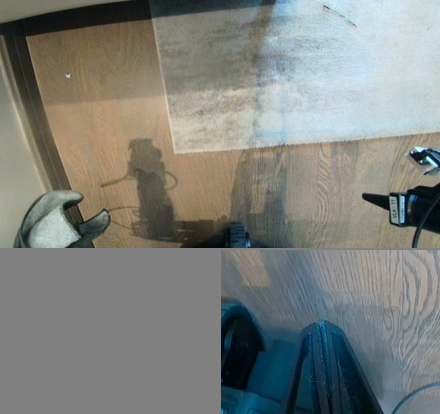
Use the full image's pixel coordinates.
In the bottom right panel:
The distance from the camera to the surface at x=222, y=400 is 38.6 centimeters.
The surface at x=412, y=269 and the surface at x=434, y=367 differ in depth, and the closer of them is the surface at x=412, y=269.
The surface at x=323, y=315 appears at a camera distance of 48.9 centimeters.
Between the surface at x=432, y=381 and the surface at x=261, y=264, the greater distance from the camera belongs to the surface at x=432, y=381.
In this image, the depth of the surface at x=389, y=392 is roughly 71.3 centimeters.
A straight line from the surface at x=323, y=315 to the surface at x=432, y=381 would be 27.9 centimeters long.
